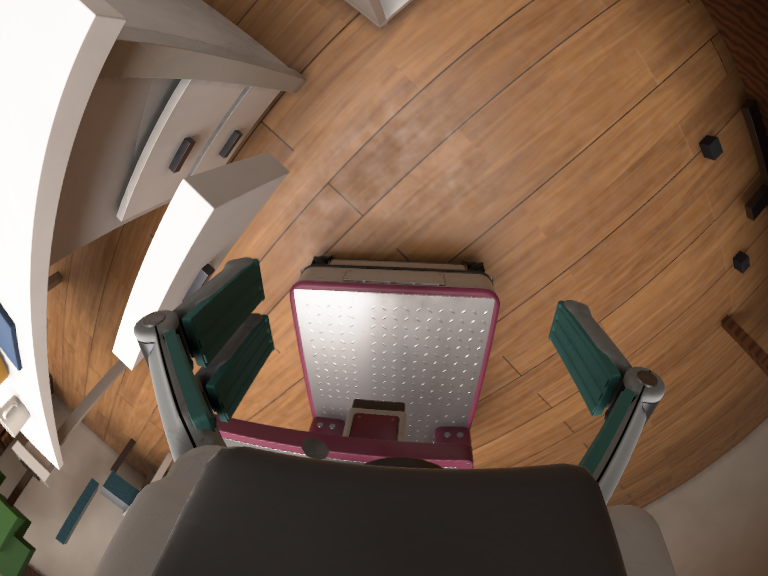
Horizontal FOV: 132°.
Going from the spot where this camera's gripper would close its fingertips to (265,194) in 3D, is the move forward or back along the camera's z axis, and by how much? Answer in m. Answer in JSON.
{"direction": "forward", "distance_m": 0.289}

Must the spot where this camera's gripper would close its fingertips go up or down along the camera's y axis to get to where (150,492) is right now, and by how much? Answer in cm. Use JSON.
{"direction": "down", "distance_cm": 2.0}

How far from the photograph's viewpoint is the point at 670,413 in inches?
49.37

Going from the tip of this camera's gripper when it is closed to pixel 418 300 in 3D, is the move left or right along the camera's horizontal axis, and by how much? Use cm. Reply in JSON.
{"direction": "right", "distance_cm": 7.3}

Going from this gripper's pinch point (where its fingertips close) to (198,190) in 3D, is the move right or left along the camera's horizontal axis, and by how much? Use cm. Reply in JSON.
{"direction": "left", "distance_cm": 18.1}

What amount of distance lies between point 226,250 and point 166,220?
0.206 metres

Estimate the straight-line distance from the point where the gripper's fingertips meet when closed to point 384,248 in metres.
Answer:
0.879

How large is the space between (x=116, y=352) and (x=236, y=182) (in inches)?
13.17

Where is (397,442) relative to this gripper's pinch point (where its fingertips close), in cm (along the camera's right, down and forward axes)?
(0.5, 16.4, 21.8)

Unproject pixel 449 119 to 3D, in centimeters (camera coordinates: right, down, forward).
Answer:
(17.5, -45.0, 80.4)

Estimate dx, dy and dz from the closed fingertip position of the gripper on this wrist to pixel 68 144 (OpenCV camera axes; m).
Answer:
(-0.326, -0.154, 0.073)

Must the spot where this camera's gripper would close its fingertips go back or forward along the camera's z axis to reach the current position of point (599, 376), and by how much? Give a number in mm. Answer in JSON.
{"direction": "back", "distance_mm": 45}

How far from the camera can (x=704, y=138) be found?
0.665 m

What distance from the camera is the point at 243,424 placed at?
36.3cm

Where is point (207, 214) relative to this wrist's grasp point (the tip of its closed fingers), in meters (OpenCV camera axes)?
(-0.172, -0.078, 0.140)

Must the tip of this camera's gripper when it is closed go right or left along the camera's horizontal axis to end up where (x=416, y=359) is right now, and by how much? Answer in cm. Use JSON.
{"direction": "right", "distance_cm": 7.7}

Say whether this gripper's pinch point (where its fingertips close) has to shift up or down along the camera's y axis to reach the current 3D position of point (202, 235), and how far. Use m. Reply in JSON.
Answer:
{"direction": "up", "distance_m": 0.063}

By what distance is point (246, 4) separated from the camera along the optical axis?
66.7 cm

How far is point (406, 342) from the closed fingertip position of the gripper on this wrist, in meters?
0.743

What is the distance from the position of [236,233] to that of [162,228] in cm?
17.1
